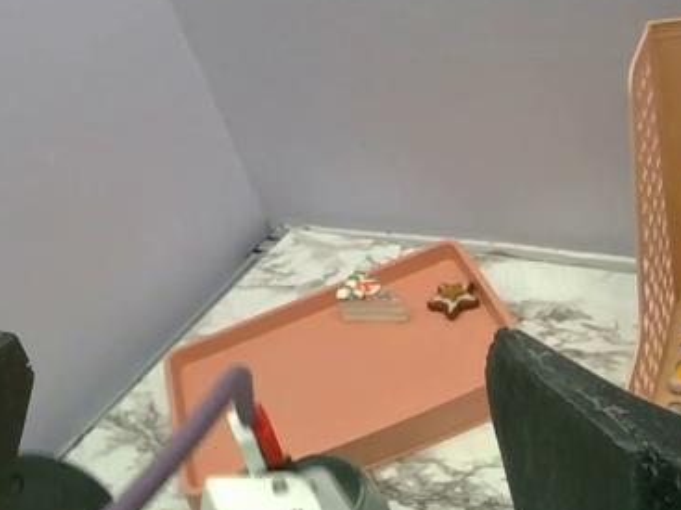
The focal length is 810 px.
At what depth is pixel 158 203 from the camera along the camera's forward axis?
0.982 metres

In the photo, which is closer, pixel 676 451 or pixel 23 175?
pixel 676 451

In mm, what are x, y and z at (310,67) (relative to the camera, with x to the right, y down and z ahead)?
(-35, -212, 908)

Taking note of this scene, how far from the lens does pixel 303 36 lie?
885mm

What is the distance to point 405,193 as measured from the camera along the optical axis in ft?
3.129

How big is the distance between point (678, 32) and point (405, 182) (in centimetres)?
38.8

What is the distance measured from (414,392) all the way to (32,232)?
43.7cm

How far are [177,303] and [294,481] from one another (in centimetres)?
76.1

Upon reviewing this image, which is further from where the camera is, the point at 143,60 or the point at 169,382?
the point at 143,60

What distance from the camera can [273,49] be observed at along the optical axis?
92.2 centimetres

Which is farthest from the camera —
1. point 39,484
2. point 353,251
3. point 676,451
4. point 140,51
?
point 353,251

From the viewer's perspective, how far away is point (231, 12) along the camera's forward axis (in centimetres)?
91.8

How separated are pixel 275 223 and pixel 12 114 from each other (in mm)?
414

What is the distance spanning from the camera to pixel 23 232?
2.749ft

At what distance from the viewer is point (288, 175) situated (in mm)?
1050

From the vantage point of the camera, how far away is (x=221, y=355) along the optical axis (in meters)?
0.879

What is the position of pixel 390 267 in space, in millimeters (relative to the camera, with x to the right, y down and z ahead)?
(53, 14, 886)

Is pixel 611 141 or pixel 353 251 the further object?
pixel 353 251

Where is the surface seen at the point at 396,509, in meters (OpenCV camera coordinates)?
(0.045, 0.209, 0.669)

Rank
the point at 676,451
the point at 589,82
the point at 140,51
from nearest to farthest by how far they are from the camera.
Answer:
the point at 676,451, the point at 589,82, the point at 140,51

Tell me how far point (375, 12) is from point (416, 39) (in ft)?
0.165

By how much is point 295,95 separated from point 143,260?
27.2 centimetres

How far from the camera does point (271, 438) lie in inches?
11.52
